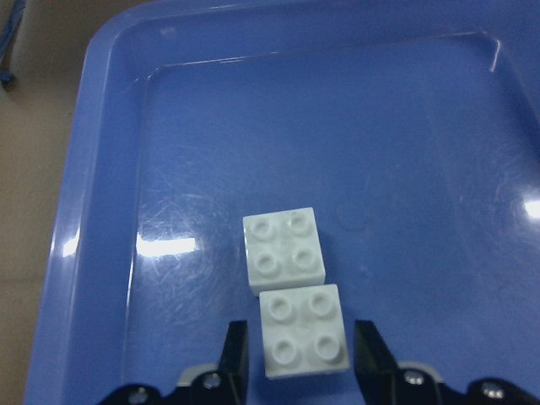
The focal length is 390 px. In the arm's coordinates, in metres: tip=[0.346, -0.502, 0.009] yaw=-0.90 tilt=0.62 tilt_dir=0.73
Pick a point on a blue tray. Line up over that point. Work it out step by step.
Blue tray: at (439, 135)
Where the gripper would land: (300, 343)
Gap right in the image ~ 0.080 m
Gap up in the image ~ 0.105 m
Image right, in the arm's axes = (cos(yaw), sin(yaw)) = (cos(-0.90), sin(-0.90)) = (0.622, -0.783)
Image up, in the arm's axes = (-sin(yaw), cos(yaw)) = (0.783, 0.622)
Move = gap right * image right + gap up * image up = 0.080 * (0.622, -0.783) + 0.105 * (0.783, 0.622) = (0.132, 0.003) m
Target = tip + move = (0.346, -0.502) + (0.132, 0.003) = (0.478, -0.499) m
Length of the move = sqrt(0.132**2 + 0.003**2) = 0.132 m
Lined up to begin with (within 0.02 m)? 0.132 >= 0.02, so no
